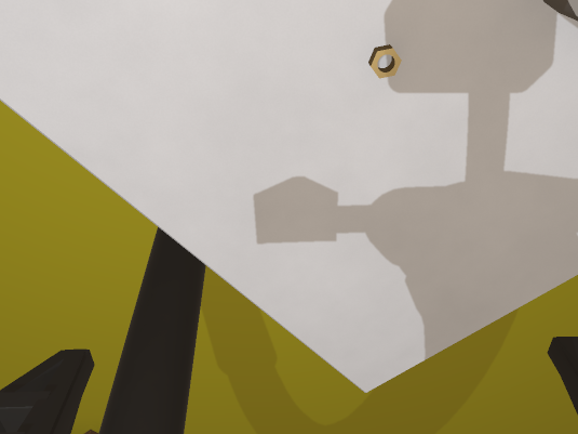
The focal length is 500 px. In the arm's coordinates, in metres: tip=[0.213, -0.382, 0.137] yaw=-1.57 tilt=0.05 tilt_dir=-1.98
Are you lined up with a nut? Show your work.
Nut: at (392, 65)
Going straight down, the gripper lands at: (282, 65)
Gap right in the image ≈ 0.052 m
Gap up in the image ≈ 0.000 m
Image right, in the arm's axes = (cos(yaw), sin(yaw)) = (cos(-1.57), sin(-1.57)) = (0.001, -1.000)
Image up, in the arm's axes = (-sin(yaw), cos(yaw)) = (1.000, 0.001)
Move = gap right × image right + gap up × image up = 0.052 × (0.001, -1.000) + 0.000 × (1.000, 0.001) = (0.000, -0.052) m
New position = tip + move = (0.213, -0.382) + (0.000, -0.052) = (0.213, -0.434) m
Length of the move = √(0.000² + (-0.052)²) = 0.052 m
Lined up (within 0.02 m)? 0.052 ≥ 0.02, so no
